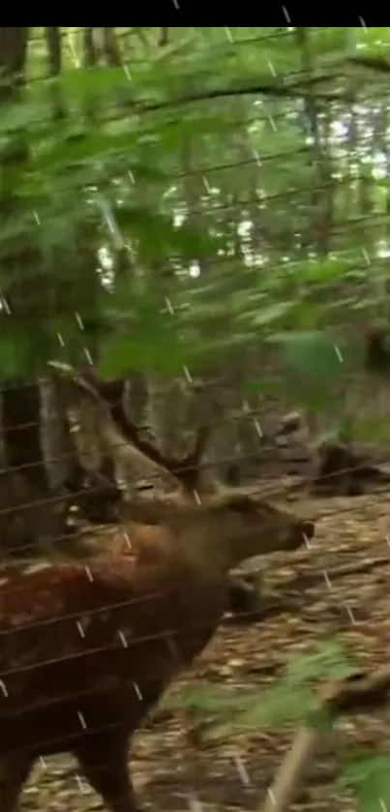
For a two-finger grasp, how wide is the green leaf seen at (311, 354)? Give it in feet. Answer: 0.2ft
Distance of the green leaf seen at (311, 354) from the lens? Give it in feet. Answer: 6.8ft
